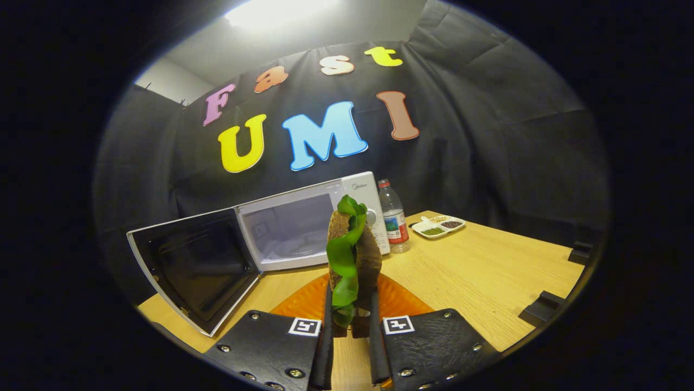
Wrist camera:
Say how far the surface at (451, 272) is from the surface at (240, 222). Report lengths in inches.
20.1 in

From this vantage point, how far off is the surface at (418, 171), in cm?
74.3 cm

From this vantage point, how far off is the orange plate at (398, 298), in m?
0.091 m

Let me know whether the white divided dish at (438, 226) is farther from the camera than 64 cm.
No

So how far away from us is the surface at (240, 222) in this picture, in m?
0.410 m

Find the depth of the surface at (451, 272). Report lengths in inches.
10.5 in

